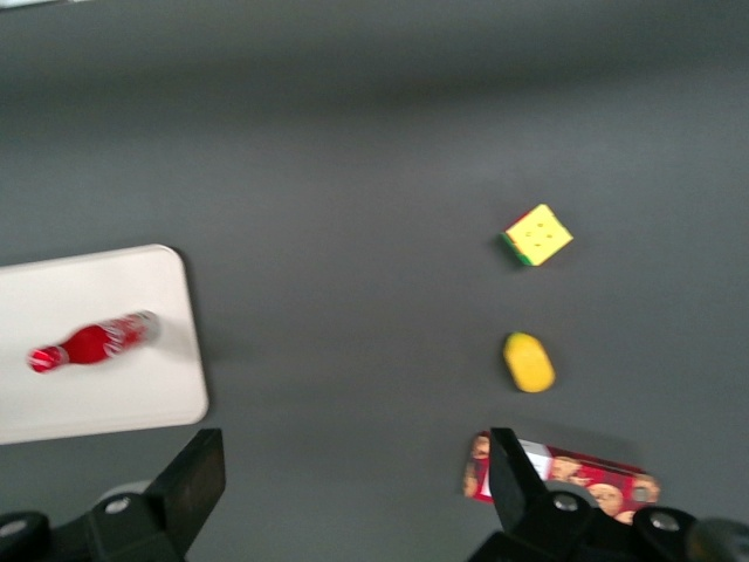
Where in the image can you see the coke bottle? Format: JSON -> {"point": [91, 343]}
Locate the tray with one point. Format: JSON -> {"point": [141, 398]}
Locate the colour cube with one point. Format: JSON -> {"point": [538, 235]}
